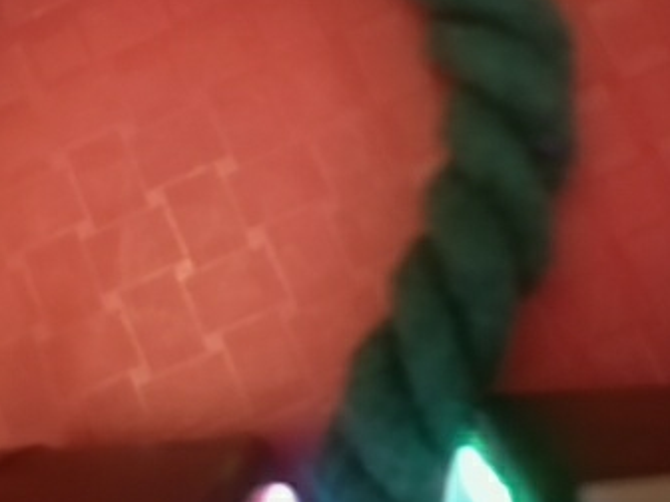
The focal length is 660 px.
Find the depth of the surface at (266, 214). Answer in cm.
6.7
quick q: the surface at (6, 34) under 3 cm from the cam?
no
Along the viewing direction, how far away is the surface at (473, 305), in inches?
2.4
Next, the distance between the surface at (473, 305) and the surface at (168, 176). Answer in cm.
3.4
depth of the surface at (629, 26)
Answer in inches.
2.6
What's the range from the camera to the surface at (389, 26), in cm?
6.8
